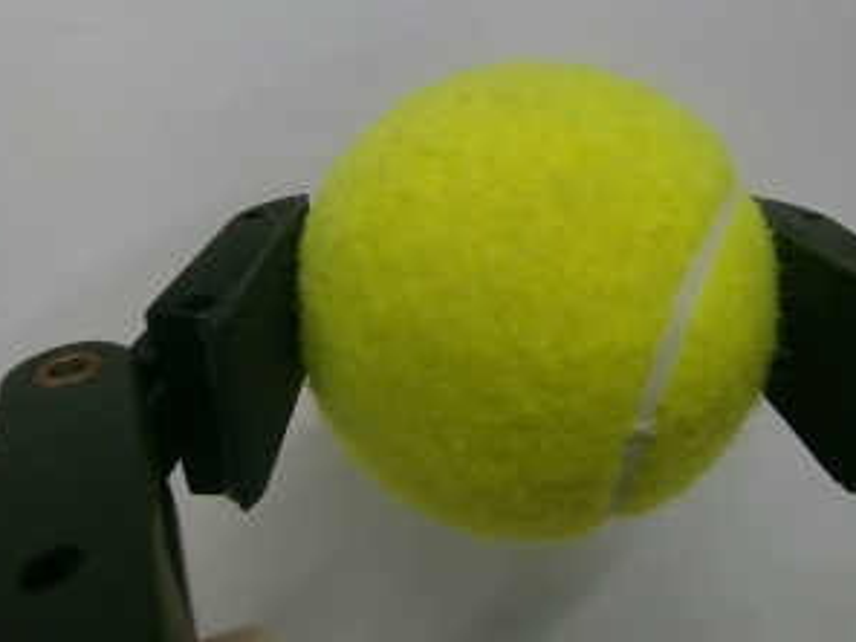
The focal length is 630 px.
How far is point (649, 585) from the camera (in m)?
0.138
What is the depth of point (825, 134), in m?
0.191
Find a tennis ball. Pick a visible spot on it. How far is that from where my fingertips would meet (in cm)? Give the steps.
Where the fingertips would meet: pixel (509, 267), depth ≈ 10.8 cm
Tennis ball: pixel (539, 270), depth ≈ 7.4 cm
Forward = object depth − fingertip depth = 7.4 − 10.8 = -3.4 cm
Right of the fingertips ≈ 0.2 cm
Down from the fingertips ≈ 0.2 cm
Distance = √(forward² + right² + down²) = √((-3.4)² + 0.2² + 0.2²) = 3.4 cm
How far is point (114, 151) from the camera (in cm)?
16.4
